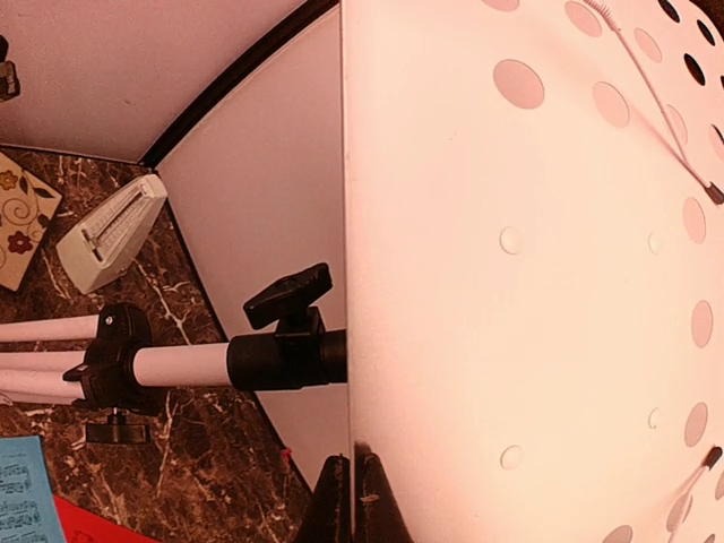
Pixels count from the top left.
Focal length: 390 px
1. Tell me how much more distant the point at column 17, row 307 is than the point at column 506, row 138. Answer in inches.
10.8
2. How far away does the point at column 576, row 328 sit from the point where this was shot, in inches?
4.0
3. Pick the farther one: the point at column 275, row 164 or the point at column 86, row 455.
point at column 275, row 164
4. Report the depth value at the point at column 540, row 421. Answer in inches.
3.9
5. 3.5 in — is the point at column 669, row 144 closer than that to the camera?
No.
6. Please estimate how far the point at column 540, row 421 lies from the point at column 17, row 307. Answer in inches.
22.4
